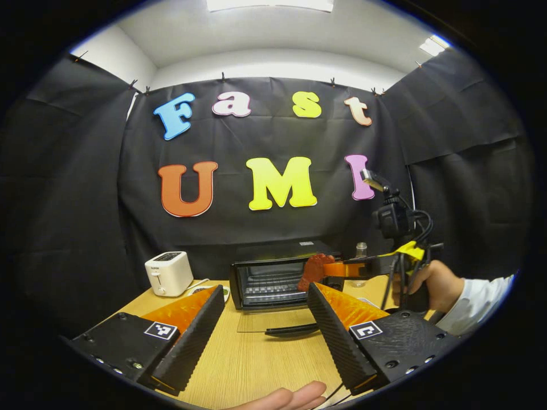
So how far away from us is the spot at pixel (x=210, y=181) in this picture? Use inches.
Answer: 31.5 in
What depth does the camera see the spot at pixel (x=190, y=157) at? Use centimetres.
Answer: 79.7 cm
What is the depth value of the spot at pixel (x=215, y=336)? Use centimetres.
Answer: 31.4 cm
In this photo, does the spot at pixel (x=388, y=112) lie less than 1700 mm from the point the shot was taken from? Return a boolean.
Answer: true
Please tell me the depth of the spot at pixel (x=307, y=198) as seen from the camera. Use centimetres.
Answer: 84.7 cm
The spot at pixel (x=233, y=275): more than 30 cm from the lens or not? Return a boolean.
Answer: true
